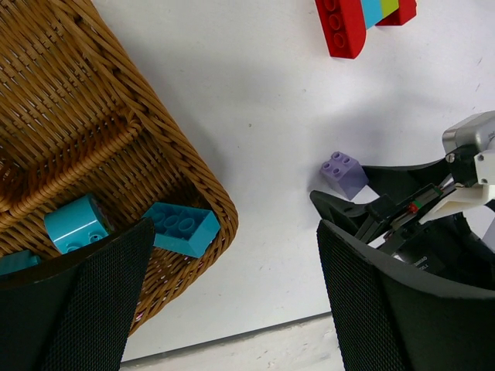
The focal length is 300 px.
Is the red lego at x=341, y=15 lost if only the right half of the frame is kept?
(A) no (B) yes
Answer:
(A) no
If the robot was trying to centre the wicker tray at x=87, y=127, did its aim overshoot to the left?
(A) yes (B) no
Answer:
(B) no
